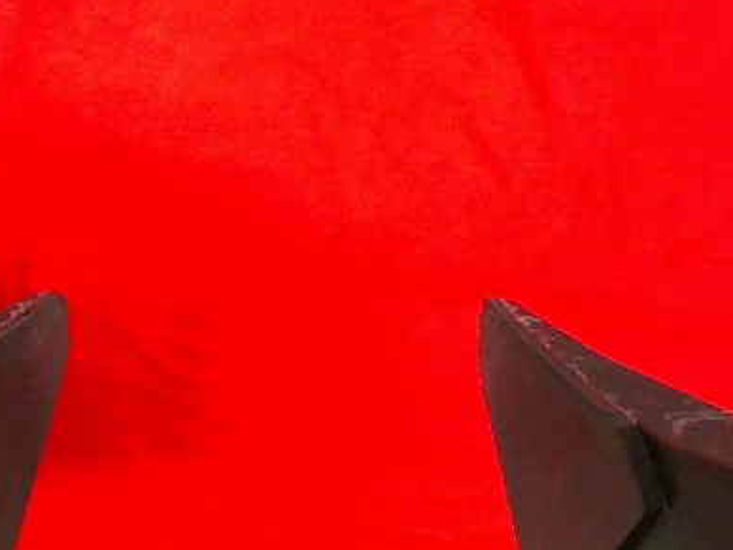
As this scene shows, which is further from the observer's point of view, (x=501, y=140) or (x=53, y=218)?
(x=501, y=140)

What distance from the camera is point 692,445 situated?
7.9cm

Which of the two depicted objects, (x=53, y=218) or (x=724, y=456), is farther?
(x=53, y=218)

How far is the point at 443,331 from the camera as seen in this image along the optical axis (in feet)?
0.92

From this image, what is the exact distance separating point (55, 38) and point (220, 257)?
0.09 meters

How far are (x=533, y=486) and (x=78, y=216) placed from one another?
0.557 ft

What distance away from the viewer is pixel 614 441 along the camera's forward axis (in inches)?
3.52

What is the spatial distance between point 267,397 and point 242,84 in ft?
0.36

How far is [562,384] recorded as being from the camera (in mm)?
106

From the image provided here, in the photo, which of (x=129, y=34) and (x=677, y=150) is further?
(x=677, y=150)

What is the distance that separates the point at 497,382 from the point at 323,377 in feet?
0.45

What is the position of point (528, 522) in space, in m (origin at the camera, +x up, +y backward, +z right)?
(-0.040, -0.124, 0.026)

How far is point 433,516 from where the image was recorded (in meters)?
0.30

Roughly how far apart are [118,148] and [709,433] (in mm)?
193

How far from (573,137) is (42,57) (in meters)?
0.19

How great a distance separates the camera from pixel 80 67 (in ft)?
0.72

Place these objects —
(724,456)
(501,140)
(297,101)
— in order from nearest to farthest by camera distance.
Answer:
(724,456) → (297,101) → (501,140)

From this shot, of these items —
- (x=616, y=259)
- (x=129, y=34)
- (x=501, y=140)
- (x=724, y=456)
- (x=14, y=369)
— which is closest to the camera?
(x=724, y=456)

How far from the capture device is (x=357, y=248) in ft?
0.86

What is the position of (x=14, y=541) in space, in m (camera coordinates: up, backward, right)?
(-0.046, -0.124, -0.061)

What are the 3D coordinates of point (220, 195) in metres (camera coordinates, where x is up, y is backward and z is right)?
(0.026, -0.243, -0.049)

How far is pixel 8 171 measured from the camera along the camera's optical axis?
22.0cm

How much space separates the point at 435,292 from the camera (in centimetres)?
27.6
